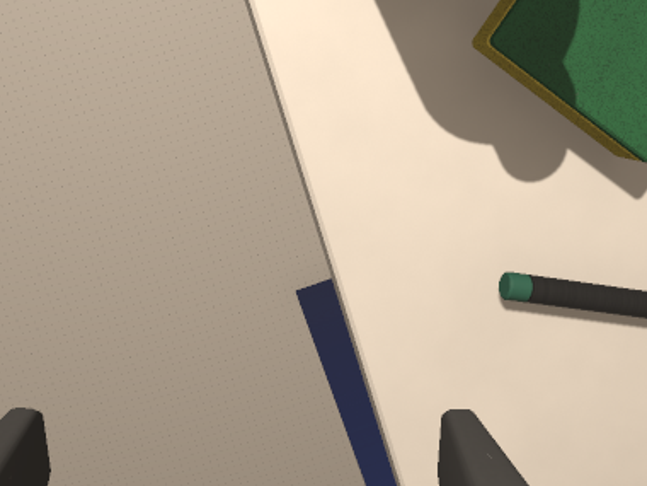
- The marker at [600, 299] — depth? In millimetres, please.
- 324 mm, roughly.
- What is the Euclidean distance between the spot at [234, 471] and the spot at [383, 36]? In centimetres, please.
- Around 125.8 cm, point to point.
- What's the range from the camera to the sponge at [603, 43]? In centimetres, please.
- It's roughly 27.8 cm from the lens.
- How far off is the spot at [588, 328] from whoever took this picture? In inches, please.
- It's roughly 13.5 in from the lens.
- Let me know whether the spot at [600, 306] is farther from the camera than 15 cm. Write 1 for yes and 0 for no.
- 1
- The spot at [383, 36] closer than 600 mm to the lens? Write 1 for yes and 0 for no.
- 1
